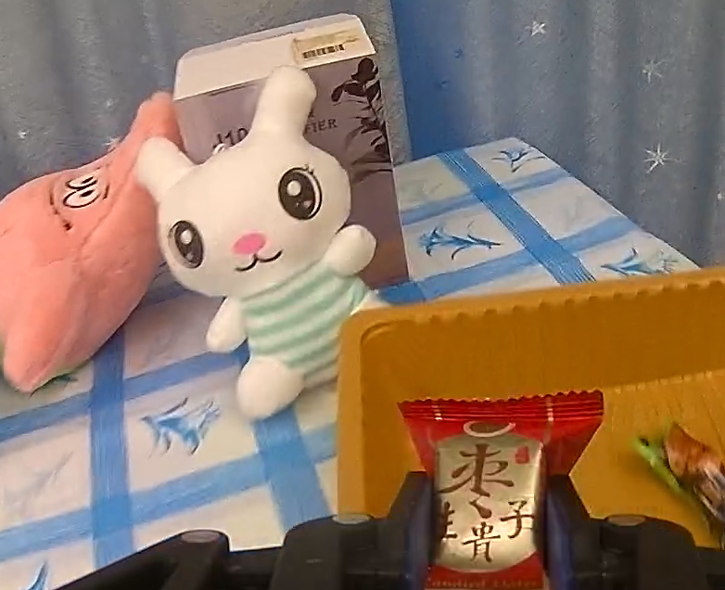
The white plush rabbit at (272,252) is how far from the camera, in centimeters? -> 40.0 centimeters
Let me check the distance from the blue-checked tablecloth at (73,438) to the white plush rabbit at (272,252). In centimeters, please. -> 20.4 centimeters
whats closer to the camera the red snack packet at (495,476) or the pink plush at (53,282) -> the red snack packet
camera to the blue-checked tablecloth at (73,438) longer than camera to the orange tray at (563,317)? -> yes
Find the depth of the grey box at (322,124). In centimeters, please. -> 45.0 centimeters
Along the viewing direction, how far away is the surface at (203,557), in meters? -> 0.090 meters
